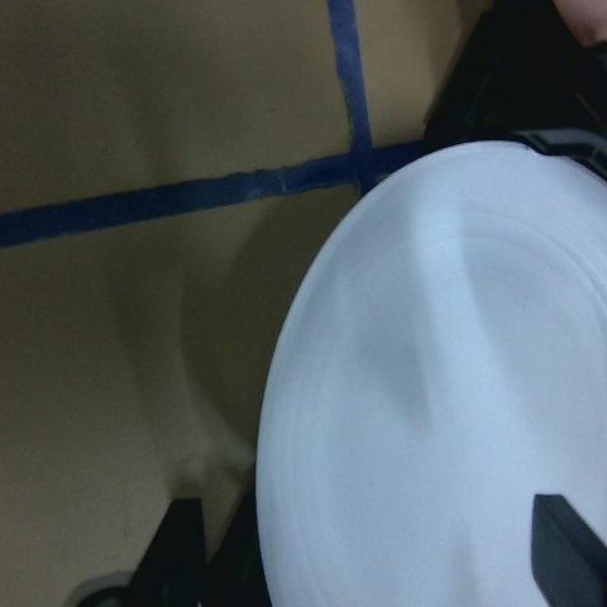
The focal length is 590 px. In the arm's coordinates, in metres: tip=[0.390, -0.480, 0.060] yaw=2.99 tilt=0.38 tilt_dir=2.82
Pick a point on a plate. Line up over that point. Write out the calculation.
Plate: pixel (490, 347)
Spot straight below the gripper: (330, 478)
Offset right in the image: about 0.068 m
Offset up in the image: about 0.033 m
Image right, in the arm's axes = (cos(yaw), sin(yaw)) = (cos(2.99), sin(2.99)) = (-0.989, 0.151)
Image up, in the arm's axes = (-sin(yaw), cos(yaw)) = (-0.151, -0.989)
Move = offset right * image right + offset up * image up = 0.068 * (-0.989, 0.151) + 0.033 * (-0.151, -0.989) = (-0.072, -0.022) m
Goal = tip + move = (0.390, -0.480) + (-0.072, -0.022) = (0.318, -0.502) m
Distance to move = sqrt((-0.072)^2 + (-0.022)^2) = 0.075 m
Lined up already (within 0.02 m)? 0.075 >= 0.02, so no
